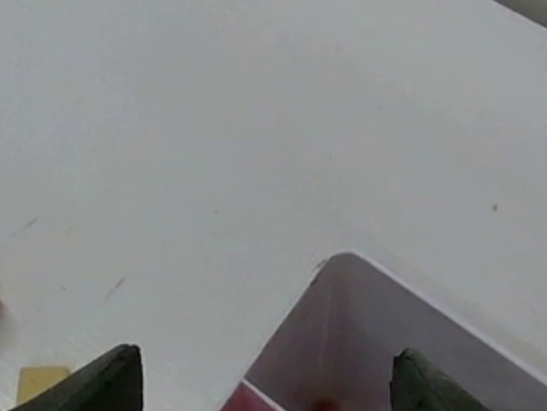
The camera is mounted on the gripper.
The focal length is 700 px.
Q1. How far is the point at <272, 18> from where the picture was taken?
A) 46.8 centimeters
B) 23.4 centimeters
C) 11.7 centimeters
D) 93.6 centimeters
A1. A) 46.8 centimeters

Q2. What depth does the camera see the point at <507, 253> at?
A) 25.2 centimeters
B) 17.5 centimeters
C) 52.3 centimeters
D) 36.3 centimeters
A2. D) 36.3 centimeters

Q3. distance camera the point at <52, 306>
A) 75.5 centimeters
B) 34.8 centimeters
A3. B) 34.8 centimeters

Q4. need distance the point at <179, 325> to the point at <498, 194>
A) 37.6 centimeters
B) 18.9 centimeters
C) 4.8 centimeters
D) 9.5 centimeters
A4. B) 18.9 centimeters

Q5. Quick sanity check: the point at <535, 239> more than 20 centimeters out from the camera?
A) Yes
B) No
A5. A) Yes

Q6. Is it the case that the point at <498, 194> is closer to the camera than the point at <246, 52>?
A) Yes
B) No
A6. A) Yes

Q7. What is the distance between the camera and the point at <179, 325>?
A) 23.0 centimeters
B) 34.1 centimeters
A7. B) 34.1 centimeters

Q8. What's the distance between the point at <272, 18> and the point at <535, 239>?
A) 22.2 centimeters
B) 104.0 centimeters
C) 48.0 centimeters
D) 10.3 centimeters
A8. A) 22.2 centimeters

